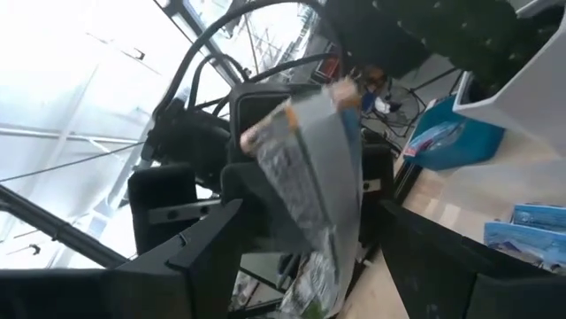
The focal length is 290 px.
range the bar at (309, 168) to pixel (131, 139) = 161.1 inches
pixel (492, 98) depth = 10.6 inches
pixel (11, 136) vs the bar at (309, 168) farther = pixel (11, 136)
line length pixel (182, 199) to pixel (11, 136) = 126.3 inches
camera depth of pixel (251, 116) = 8.4 inches
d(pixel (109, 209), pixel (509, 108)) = 162.8 inches
